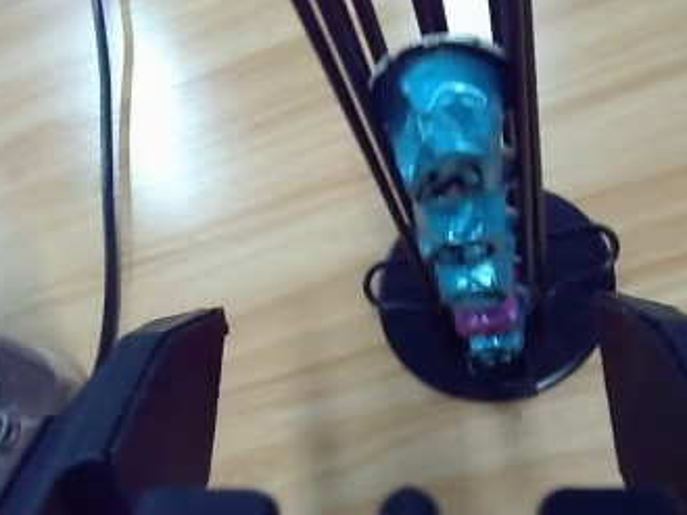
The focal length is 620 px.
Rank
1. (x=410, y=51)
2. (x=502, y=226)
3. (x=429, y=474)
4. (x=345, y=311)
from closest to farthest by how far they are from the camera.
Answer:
1. (x=410, y=51)
2. (x=502, y=226)
3. (x=429, y=474)
4. (x=345, y=311)

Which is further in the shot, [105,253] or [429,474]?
[105,253]

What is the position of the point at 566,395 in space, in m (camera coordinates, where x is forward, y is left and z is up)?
(0.262, -0.099, -0.060)

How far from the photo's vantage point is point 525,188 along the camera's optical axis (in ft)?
0.60

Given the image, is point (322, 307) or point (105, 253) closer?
point (322, 307)

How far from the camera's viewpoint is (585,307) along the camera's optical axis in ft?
0.88

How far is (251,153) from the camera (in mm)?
378

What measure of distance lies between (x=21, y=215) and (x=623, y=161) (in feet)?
1.16

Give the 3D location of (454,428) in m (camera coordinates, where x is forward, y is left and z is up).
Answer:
(0.270, -0.050, -0.077)

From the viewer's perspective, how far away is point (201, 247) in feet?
1.18

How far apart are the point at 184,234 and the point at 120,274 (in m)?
0.04

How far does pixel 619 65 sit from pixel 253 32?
0.22 metres

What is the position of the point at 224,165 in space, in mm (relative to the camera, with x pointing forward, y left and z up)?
(380, 68, 52)

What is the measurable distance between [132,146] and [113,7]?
12.6 centimetres

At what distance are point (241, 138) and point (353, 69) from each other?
0.25 metres

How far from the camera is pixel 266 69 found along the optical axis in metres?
0.40

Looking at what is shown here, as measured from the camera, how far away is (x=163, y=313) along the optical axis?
13.68 inches

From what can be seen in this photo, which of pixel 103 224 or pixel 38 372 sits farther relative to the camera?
pixel 103 224

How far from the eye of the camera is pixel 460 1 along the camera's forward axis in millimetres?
378

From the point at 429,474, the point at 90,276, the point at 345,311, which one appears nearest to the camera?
the point at 429,474

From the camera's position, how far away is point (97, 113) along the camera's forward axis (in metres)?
0.43

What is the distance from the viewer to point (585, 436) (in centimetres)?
25.2

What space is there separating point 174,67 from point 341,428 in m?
0.27
